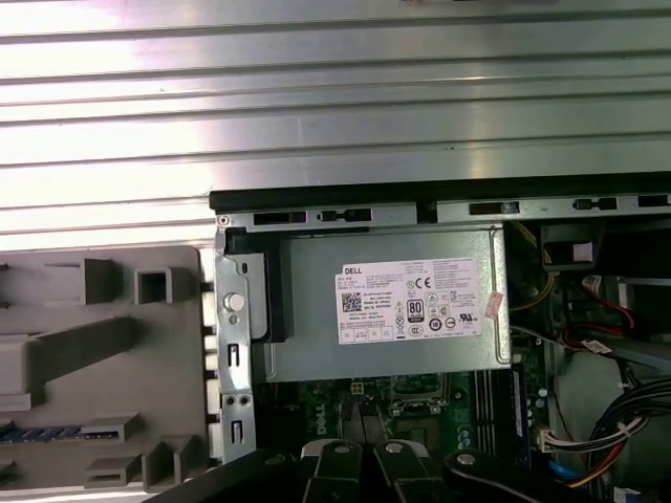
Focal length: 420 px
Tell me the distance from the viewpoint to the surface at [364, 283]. about 8.7in
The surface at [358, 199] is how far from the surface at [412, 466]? about 5.4in
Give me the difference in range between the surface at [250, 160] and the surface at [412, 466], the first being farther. about 11.1in
